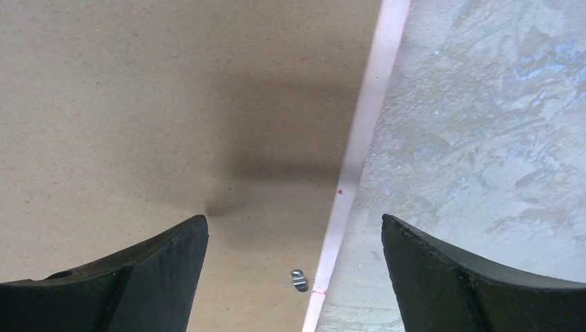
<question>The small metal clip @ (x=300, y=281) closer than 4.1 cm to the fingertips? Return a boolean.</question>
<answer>False</answer>
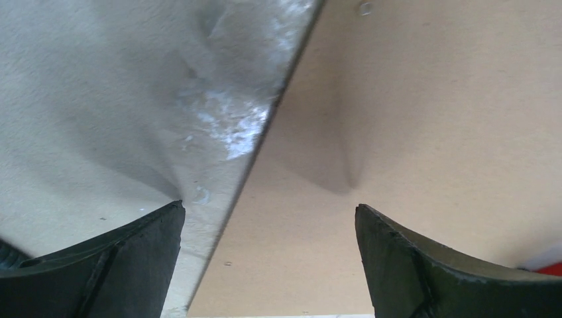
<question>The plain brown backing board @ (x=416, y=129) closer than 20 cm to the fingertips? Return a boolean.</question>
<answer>True</answer>
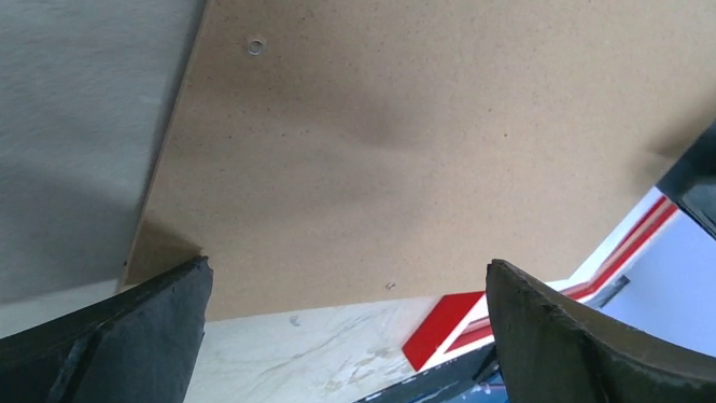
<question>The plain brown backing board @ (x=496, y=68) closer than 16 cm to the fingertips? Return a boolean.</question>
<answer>True</answer>
